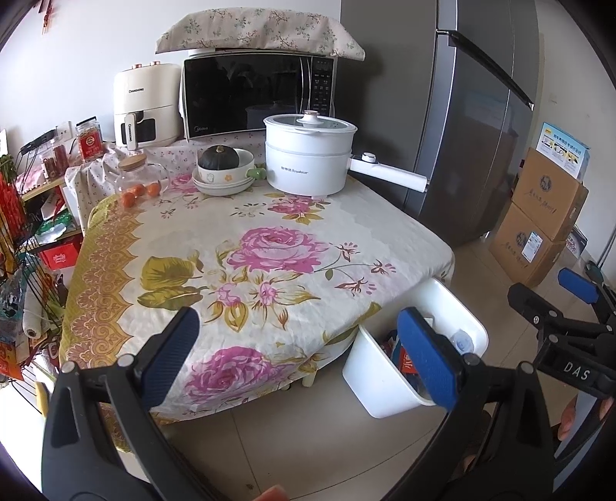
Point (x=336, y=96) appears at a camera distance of 91 centimeters.
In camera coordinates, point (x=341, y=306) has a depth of 33 centimeters.
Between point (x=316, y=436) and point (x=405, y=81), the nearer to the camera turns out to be point (x=316, y=436).
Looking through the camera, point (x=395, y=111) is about 62 centimeters away.
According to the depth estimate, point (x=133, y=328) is 27 centimeters from the camera.
